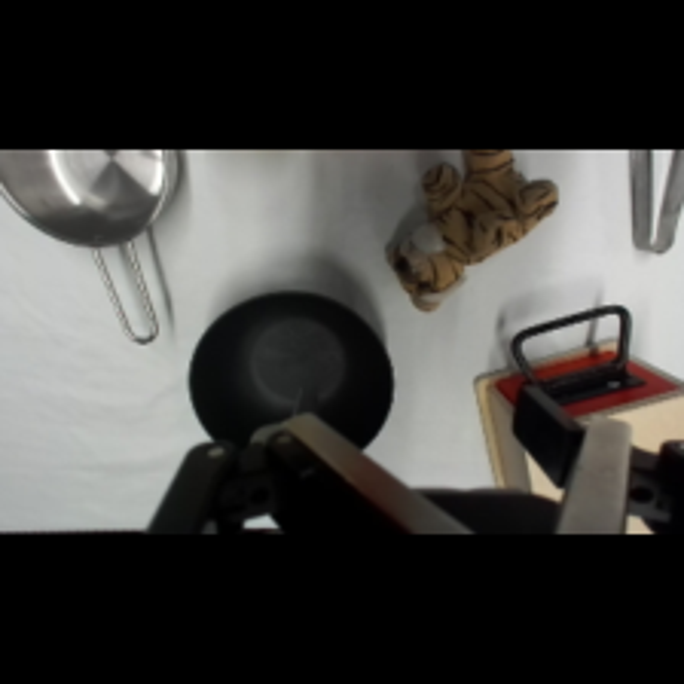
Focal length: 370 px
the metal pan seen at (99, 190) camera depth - 31.5 centimeters
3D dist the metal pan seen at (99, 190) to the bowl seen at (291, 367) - 22.8 centimeters
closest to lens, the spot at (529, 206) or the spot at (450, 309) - the spot at (529, 206)
